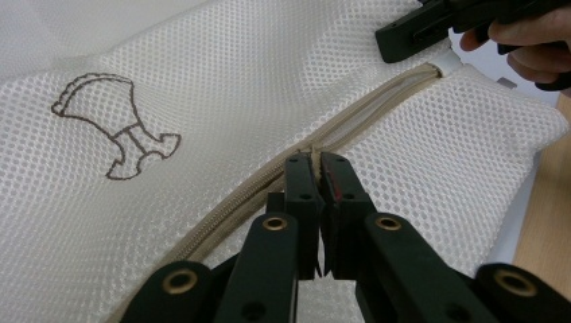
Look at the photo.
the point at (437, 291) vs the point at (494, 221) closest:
the point at (437, 291)
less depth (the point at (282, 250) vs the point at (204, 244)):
the point at (282, 250)
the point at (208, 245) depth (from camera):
4 inches
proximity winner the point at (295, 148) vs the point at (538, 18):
the point at (295, 148)
